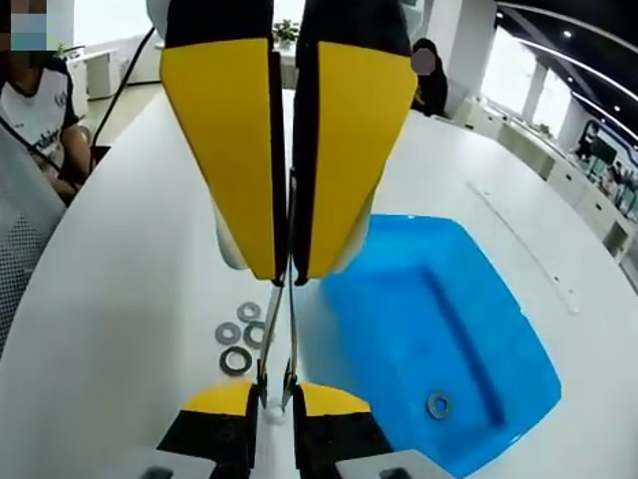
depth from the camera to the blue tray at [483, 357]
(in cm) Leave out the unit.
18.0
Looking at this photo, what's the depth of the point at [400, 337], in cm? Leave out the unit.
18.7
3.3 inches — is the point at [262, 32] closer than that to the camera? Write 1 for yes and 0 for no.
1
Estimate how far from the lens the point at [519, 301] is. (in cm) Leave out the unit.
25.2
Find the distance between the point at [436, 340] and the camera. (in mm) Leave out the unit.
191
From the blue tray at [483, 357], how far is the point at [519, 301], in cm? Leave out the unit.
11.9
